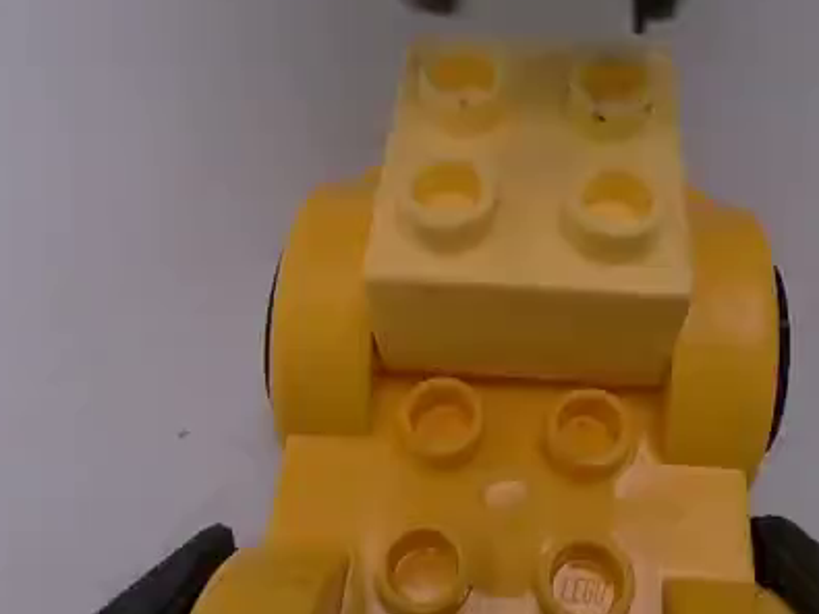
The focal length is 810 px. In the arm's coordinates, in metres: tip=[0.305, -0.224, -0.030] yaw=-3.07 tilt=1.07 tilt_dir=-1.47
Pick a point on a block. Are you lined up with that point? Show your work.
Block: at (529, 235)
Where the gripper would land if lowered vertically: (494, 567)
Offset right in the picture: about 0.006 m
Offset up in the picture: about 0.024 m
Picture right, in the arm's axes = (cos(yaw), sin(yaw)) = (cos(-3.07), sin(-3.07)) = (-0.997, -0.072)
Picture up, in the arm's axes = (-sin(yaw), cos(yaw)) = (0.072, -0.997)
Move = offset right * picture right + offset up * picture up = 0.006 * (-0.997, -0.072) + 0.024 * (0.072, -0.997) = (-0.004, -0.024) m
Target = tip + move = (0.305, -0.224) + (-0.004, -0.024) = (0.301, -0.248) m
Length of the move = sqrt((-0.004)^2 + (-0.024)^2) = 0.024 m
Lined up (within 0.02 m)? 0.024 >= 0.02, so no
